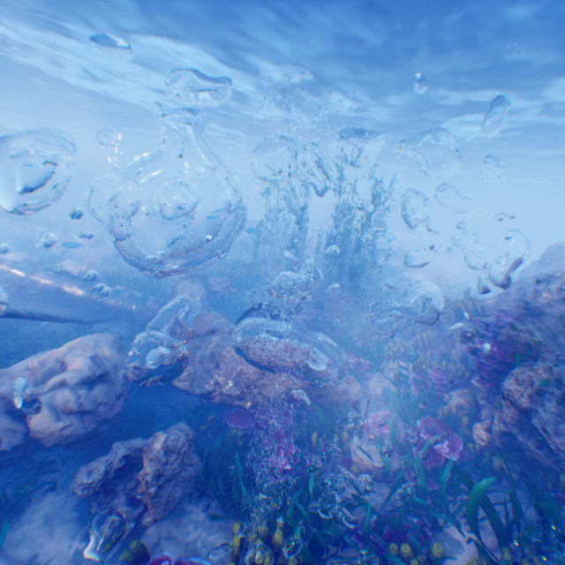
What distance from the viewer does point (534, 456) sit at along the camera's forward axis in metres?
5.24

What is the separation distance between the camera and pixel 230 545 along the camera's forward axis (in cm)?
487

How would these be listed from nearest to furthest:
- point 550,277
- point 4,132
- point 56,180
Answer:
point 550,277
point 4,132
point 56,180

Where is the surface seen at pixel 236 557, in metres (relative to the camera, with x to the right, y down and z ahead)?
(-0.73, 4.34, 4.46)

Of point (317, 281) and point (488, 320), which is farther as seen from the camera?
point (317, 281)

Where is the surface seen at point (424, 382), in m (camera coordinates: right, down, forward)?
(4.40, 3.11, 8.78)

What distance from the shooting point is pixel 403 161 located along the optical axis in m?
36.2

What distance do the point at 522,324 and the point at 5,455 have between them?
1165 centimetres

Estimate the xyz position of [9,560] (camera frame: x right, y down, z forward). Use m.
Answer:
(-4.62, 4.70, 4.78)

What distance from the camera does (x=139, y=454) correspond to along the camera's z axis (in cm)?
572

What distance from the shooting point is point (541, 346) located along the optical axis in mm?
6543

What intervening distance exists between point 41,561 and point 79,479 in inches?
50.8

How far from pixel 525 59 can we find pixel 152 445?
62.5 feet

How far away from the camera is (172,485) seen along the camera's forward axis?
17.1 feet

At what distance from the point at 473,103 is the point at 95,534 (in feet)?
79.4

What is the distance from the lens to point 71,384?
582 centimetres

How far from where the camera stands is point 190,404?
8.71 m

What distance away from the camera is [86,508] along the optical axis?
5426mm

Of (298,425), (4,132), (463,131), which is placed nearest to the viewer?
(298,425)

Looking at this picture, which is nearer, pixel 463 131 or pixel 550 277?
pixel 550 277

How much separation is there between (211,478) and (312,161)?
4674 cm

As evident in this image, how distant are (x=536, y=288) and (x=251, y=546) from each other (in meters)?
10.8

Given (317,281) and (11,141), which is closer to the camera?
(317,281)
